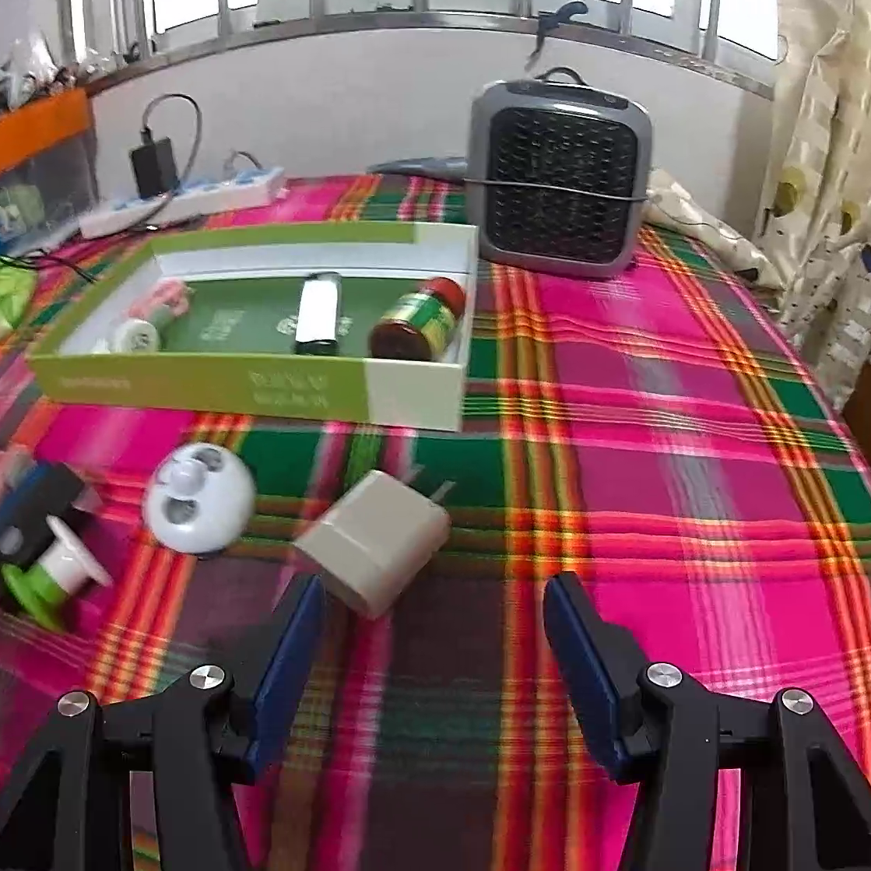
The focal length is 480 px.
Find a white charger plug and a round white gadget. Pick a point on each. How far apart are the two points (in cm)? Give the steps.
White charger plug: pixel (375, 547), depth: about 14.2 cm
Round white gadget: pixel (200, 504), depth: about 15.3 cm
Offset in the image plane: about 6.4 cm
Depth offset = 15.3 - 14.2 = 1.1 cm
Straight-line distance = sqrt(offset in the image plane^2 + depth offset^2) = sqrt(6.4^2 + 1.1^2) = 6.5 cm
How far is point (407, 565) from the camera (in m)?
0.143
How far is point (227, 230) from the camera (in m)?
0.278
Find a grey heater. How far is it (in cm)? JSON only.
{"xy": [558, 181], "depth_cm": 24.8}
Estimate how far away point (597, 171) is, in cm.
23.7
